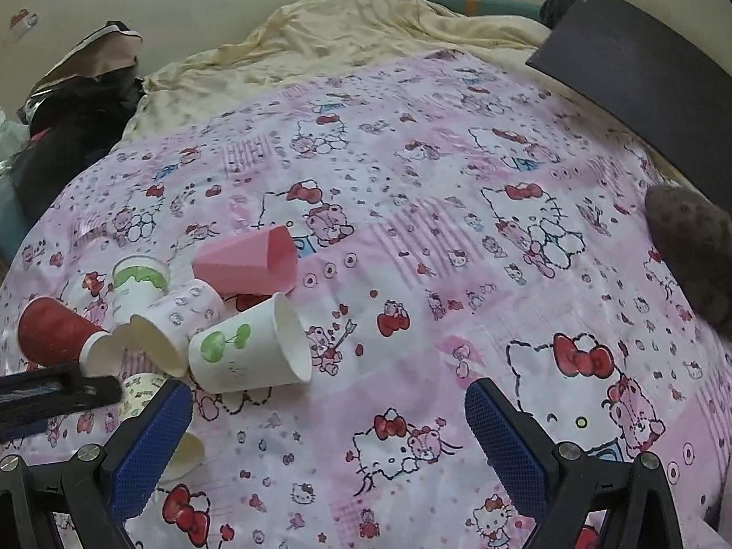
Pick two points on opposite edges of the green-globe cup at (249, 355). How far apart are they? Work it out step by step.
True size: about 5.9 cm
Edges: (244, 311), (253, 390)
Size in the image = sqrt((253 - 244)^2 + (390 - 311)^2) = 80 px
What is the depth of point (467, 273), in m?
0.27
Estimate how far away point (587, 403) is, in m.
0.17
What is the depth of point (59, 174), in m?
0.62
